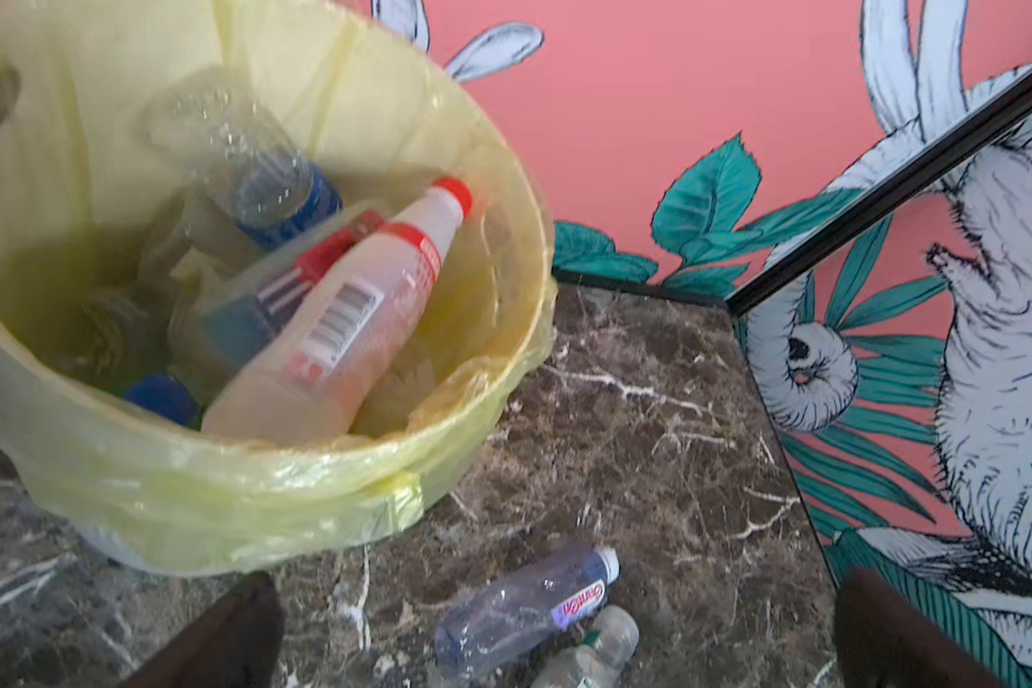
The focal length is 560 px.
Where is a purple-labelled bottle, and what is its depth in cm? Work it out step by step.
Position in the image: (521, 609)
Edges: (436, 656), (617, 558)
Span in the image = sqrt((617 - 436)^2 + (656 - 558)^2) = 206 px
Actual span ≈ 18.1 cm
Distance = focal length * actual span / span in the image = 560 * 18.1 / 206 = 49.2 cm
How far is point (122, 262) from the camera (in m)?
0.39
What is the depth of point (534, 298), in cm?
31.0
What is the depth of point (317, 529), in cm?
23.1
